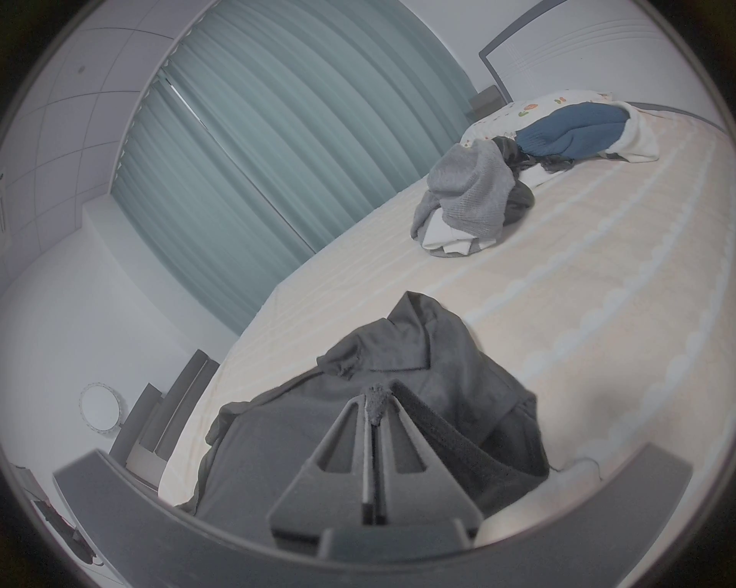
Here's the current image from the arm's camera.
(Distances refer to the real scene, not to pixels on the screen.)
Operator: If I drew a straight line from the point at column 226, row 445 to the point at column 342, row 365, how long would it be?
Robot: The point at column 342, row 365 lies at a distance from the point at column 226, row 445 of about 0.328 metres.
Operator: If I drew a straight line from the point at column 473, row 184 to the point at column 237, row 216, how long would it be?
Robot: The point at column 237, row 216 lies at a distance from the point at column 473, row 184 of about 1.792 metres.
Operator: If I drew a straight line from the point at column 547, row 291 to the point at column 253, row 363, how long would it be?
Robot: The point at column 253, row 363 lies at a distance from the point at column 547, row 291 of about 0.661 metres.
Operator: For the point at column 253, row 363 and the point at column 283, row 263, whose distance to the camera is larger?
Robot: Between the point at column 283, row 263 and the point at column 253, row 363, the one that lies farther from the camera is the point at column 283, row 263.
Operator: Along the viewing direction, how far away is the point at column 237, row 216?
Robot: From the lens, the point at column 237, row 216 is about 1.419 metres away.
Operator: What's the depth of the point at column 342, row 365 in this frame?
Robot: The depth of the point at column 342, row 365 is 0.237 metres.
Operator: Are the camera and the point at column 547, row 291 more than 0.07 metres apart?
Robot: Yes
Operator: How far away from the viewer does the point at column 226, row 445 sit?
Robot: In this image, the depth of the point at column 226, row 445 is roughly 0.281 metres.
